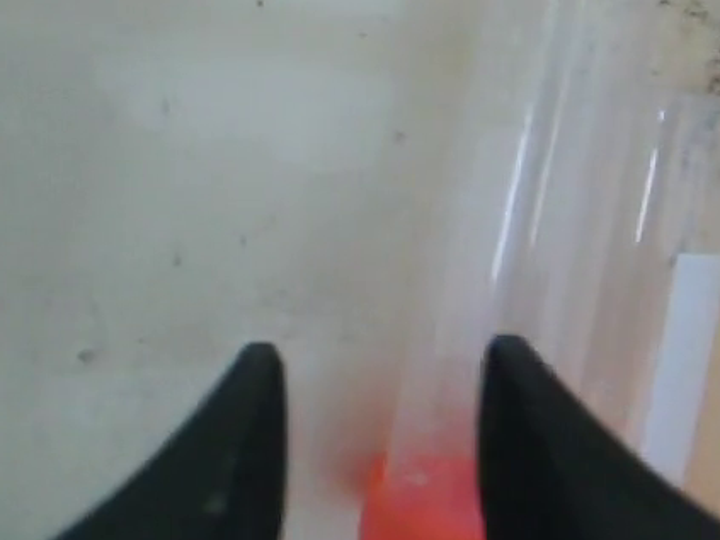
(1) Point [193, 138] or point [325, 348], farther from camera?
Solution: point [325, 348]
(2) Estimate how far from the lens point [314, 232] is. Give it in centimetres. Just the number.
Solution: 14.4
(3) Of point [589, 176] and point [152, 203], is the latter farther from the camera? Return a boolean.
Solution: False
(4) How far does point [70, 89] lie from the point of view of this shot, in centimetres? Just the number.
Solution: 12.4
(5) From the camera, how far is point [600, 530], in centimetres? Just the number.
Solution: 7.6
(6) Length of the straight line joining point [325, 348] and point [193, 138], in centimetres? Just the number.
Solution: 4.5
